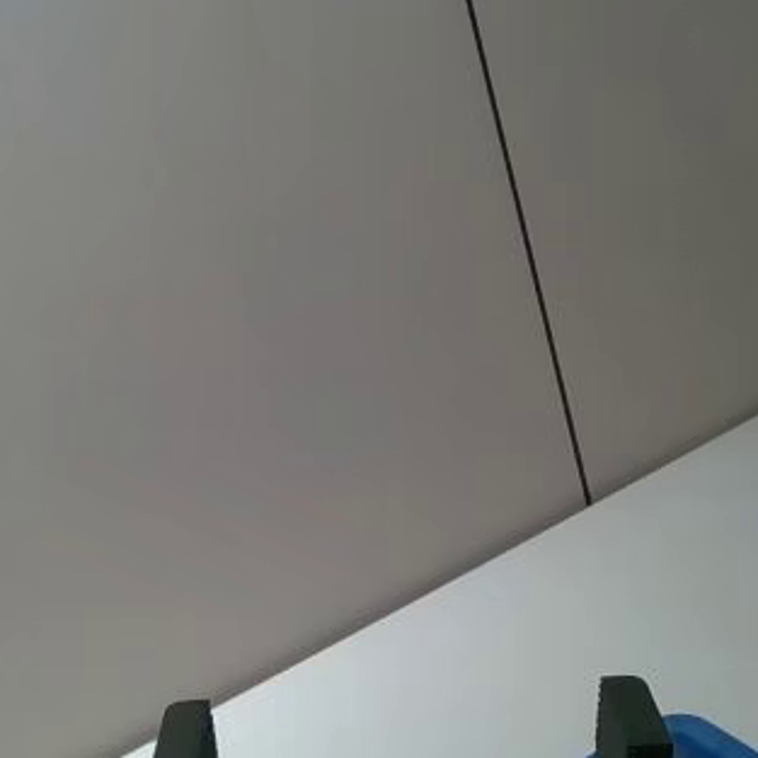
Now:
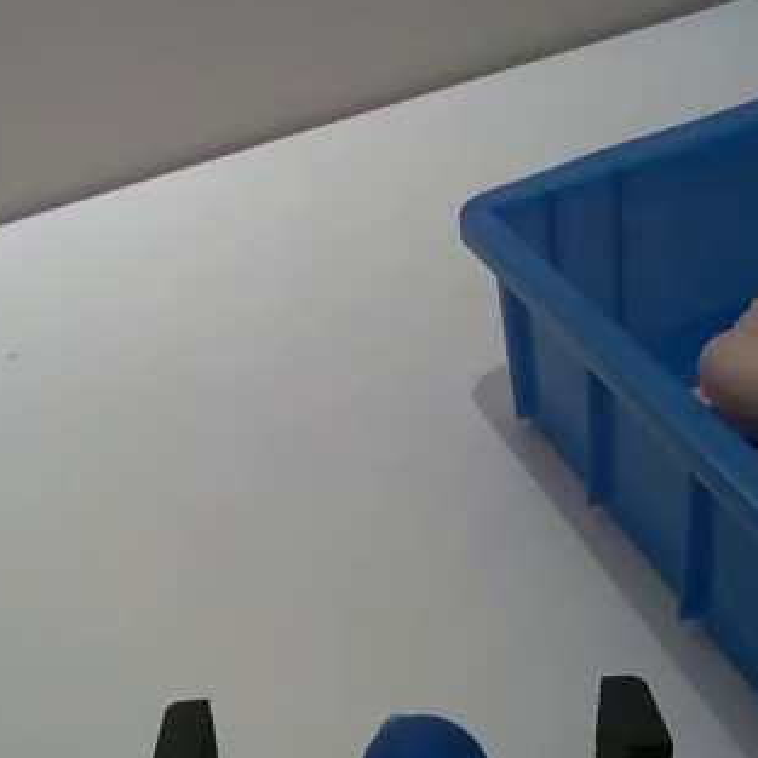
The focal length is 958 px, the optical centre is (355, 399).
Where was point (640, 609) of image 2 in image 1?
out of view
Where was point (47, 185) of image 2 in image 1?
out of view
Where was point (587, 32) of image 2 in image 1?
[410, 589]
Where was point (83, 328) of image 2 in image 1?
out of view
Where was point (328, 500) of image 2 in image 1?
out of view
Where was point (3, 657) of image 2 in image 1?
out of view
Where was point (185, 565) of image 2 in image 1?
out of view
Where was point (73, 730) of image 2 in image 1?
out of view
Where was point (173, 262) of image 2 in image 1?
out of view
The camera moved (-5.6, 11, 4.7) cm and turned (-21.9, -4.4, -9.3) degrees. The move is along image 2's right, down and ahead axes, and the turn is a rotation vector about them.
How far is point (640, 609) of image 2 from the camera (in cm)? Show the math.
Match in image 1: out of view, so can't triangulate
Depth by eye ≈ 24.5 cm
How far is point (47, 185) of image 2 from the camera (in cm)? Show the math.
Match in image 1: out of view, so can't triangulate
Depth by eye ≈ 50.3 cm
